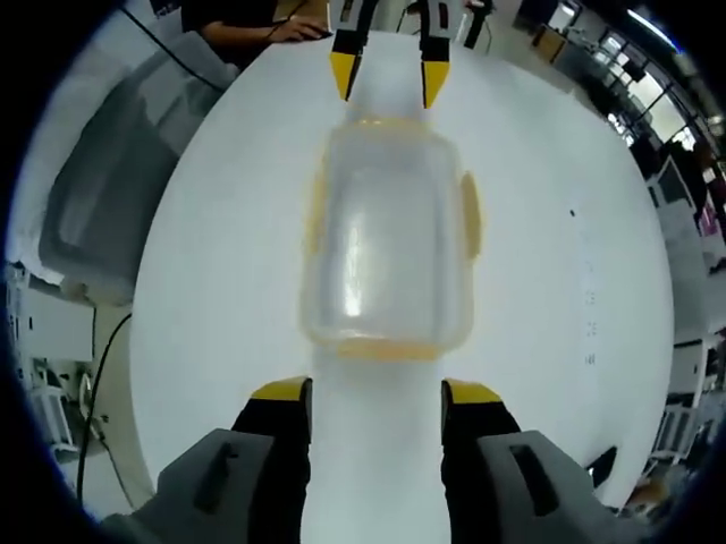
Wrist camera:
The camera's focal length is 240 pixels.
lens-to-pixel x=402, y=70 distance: 30 cm
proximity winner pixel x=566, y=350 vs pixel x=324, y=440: Pixel x=324, y=440
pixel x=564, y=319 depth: 22 cm
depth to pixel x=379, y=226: 23 cm
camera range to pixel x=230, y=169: 23 cm
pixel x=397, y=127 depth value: 26 cm
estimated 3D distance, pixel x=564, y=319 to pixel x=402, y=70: 45 cm
